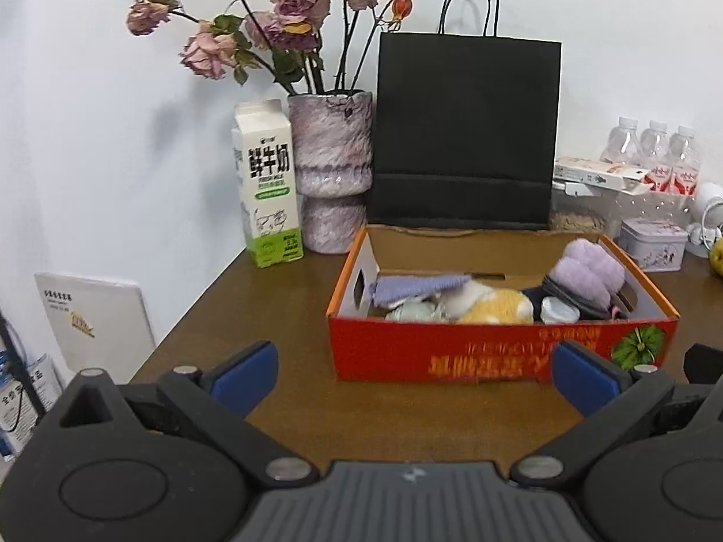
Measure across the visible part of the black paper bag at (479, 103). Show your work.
Physical span ≈ 25.2 cm
Edge pixels: (377, 95), (557, 109)
Span in the image = sqrt((557 - 377)^2 + (109 - 95)^2) = 181 px
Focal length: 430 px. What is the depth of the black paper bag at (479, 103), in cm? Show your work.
Distance from the camera = focal length * physical span / span in the image = 430 * 25.2 / 181 = 59.9 cm
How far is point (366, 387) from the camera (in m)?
0.379
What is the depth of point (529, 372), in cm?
37.7
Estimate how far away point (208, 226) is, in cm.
78.0
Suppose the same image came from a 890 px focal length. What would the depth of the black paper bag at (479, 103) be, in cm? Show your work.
Distance from the camera = focal length * physical span / span in the image = 890 * 25.2 / 181 = 123.9 cm
